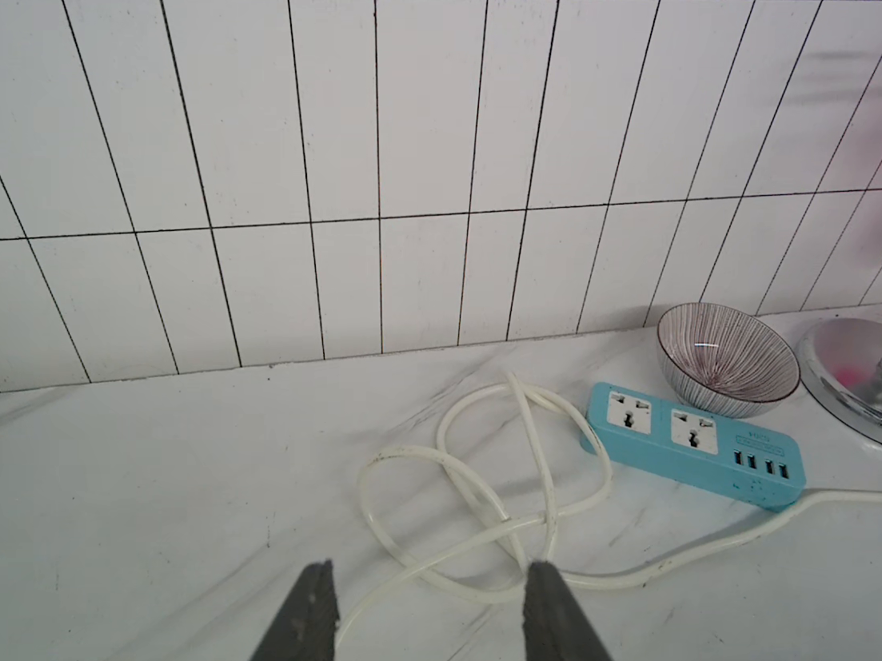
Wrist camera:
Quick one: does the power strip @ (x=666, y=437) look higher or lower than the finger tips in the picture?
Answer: The power strip @ (x=666, y=437) is higher in the picture.
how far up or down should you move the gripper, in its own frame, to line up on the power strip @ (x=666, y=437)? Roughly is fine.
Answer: It's 0.20 metres down.
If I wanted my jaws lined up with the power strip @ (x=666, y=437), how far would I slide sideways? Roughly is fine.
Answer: 0.19 metres to the right or so.
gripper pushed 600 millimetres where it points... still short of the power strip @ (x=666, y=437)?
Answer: No
